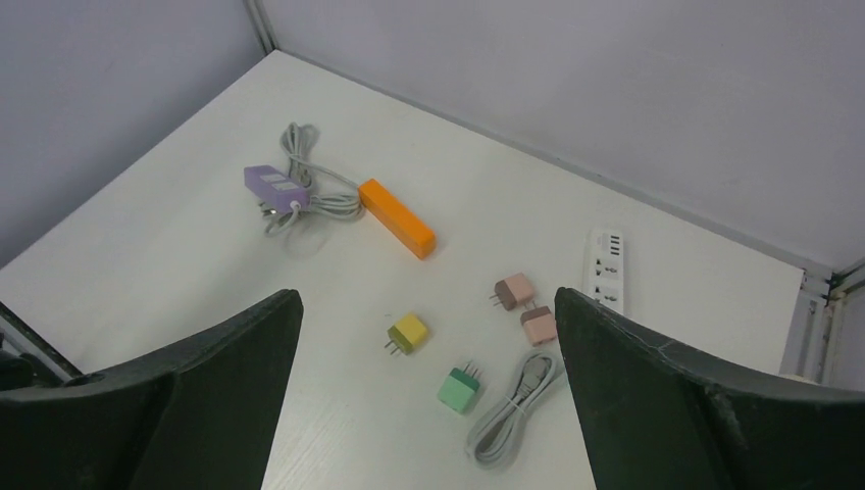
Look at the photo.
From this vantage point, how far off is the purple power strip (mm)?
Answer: 707
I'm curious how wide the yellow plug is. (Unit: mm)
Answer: 57
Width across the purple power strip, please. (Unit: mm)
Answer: 54
